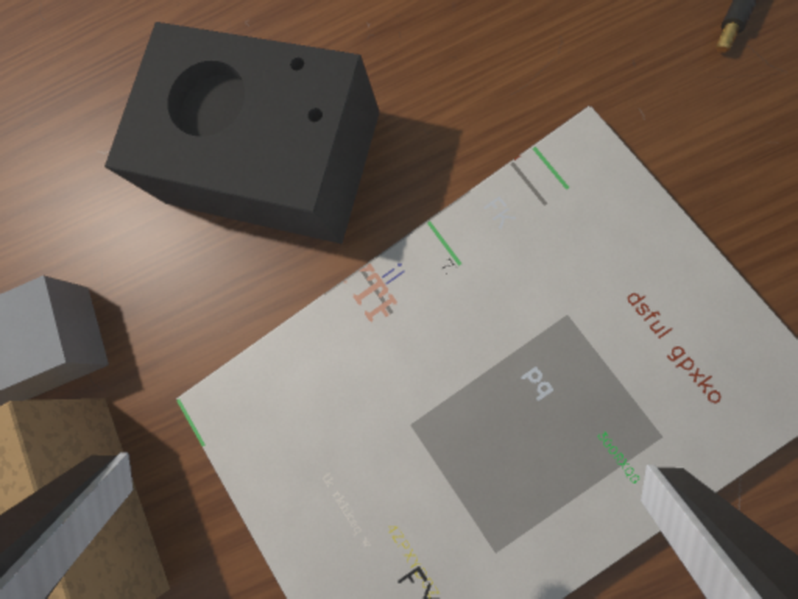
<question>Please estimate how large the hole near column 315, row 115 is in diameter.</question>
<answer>0.6 centimeters</answer>
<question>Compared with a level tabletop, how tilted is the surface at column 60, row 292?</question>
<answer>90 degrees</answer>
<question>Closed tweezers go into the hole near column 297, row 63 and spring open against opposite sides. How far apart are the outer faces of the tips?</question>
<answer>0.5 centimeters</answer>
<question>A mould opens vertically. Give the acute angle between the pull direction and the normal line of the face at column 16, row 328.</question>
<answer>0 degrees</answer>
